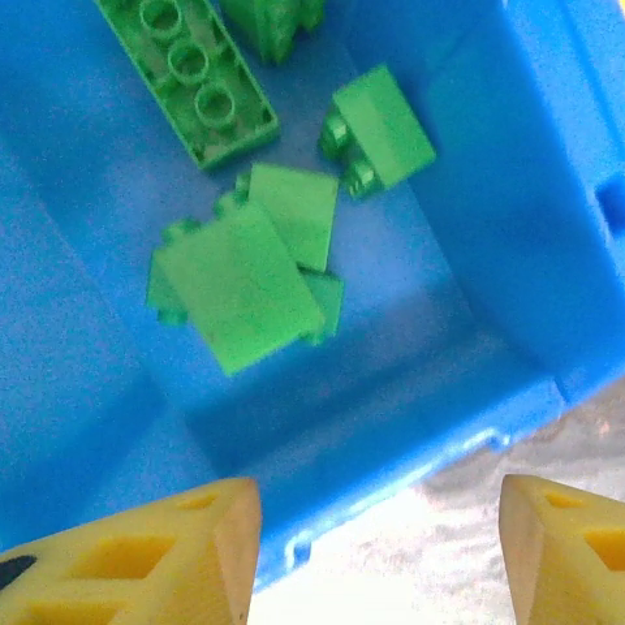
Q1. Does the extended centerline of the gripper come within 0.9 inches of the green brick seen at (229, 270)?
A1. No.

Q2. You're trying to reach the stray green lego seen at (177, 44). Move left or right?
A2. Left.

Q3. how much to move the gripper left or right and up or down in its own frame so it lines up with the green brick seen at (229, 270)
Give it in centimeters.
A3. Left: 3.9 centimeters and up: 2.4 centimeters.

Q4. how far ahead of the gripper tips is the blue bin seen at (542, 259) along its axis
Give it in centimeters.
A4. 5.7 centimeters.

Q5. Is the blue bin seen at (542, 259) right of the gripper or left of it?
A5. Right.

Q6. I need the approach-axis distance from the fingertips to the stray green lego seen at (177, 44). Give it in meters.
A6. 0.113 meters.

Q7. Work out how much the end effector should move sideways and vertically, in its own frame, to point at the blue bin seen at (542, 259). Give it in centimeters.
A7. Right: 4.2 centimeters and up: 2.7 centimeters.

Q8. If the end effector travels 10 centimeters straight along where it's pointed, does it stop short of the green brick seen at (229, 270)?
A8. No.

